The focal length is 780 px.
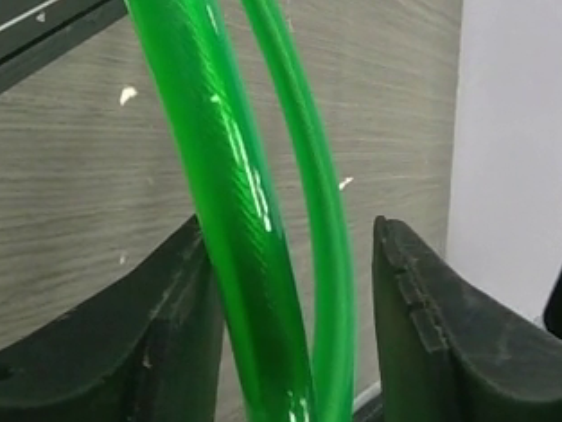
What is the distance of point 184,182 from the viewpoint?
33.5 cm

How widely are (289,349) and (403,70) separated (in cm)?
50.3

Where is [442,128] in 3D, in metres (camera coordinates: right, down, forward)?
(0.150, -0.077, 0.710)

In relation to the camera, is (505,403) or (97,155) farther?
(97,155)

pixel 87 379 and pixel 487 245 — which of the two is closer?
pixel 87 379

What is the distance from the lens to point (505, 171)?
75.7 cm

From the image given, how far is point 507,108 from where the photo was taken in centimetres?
75.1

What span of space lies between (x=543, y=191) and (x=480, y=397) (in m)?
0.722

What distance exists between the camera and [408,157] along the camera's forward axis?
0.625 meters

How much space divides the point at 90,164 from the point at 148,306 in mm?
192

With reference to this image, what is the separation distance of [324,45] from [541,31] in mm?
370

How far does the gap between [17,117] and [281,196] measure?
196mm

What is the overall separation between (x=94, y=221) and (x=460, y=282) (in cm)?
20.4

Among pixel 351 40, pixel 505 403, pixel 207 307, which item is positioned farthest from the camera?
pixel 351 40

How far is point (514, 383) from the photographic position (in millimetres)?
69

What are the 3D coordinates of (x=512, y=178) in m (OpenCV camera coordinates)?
(0.228, -0.032, 0.754)

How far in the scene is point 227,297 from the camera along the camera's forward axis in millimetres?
110

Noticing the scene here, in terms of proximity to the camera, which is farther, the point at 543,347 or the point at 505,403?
the point at 543,347

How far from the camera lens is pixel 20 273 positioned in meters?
0.257

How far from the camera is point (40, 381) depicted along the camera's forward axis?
7.2 cm

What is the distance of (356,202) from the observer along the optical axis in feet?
1.727

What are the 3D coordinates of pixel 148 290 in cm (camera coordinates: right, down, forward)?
(-1.7, 1.0, 10.4)

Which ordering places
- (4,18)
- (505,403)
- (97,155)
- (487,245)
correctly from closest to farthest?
(505,403) → (4,18) → (97,155) → (487,245)
